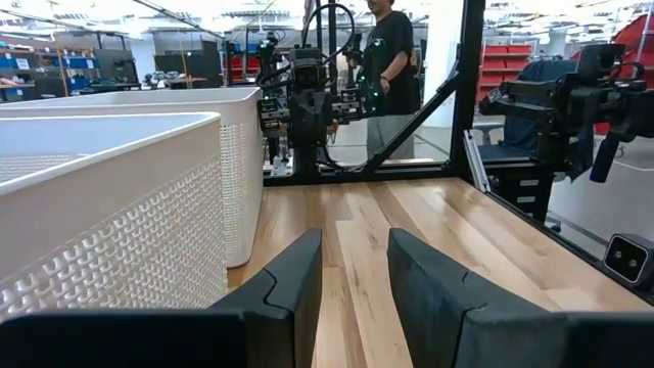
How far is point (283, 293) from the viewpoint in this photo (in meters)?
0.06

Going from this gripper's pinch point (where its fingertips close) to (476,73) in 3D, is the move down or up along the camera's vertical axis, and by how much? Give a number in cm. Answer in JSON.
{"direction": "up", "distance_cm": 26.5}

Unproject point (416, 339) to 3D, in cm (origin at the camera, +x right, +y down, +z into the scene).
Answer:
(2.2, 3.8, 8.2)

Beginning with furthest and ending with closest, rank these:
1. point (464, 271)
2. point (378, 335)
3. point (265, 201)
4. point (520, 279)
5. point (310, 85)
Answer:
point (265, 201), point (310, 85), point (520, 279), point (378, 335), point (464, 271)

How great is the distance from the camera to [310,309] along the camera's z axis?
76 mm

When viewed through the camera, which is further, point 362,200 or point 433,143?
point 433,143

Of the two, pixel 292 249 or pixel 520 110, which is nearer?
pixel 292 249

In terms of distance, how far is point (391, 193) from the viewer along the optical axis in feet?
2.29

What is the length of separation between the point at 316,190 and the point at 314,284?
2.142ft

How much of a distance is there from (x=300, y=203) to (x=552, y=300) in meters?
0.43

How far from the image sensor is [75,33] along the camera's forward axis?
177.30 inches

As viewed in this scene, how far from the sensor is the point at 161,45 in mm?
4707

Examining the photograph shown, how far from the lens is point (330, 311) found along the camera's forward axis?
0.36 m

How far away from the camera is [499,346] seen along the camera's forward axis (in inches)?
1.96

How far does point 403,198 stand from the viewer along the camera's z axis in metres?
0.67

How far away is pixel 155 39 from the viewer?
4.67 meters

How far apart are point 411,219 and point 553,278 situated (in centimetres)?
22.4

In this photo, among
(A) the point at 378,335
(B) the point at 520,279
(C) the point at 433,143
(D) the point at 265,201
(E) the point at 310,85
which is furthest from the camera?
(C) the point at 433,143

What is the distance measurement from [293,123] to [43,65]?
5.59 metres

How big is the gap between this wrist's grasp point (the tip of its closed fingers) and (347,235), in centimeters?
42.3

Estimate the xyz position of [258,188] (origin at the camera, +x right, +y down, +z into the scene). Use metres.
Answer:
(-0.121, 0.002, 0.563)

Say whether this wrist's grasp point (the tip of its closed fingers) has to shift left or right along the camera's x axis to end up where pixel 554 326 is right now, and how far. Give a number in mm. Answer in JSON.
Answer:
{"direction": "right", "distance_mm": 17}

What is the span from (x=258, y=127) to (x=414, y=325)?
482 millimetres

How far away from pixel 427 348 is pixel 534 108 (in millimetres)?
892

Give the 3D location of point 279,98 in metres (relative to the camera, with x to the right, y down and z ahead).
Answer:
(-0.089, -0.158, 0.591)

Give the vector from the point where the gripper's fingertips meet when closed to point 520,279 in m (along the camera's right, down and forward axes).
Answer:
(0.225, 0.095, 0.295)

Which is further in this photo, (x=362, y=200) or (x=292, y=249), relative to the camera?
(x=362, y=200)
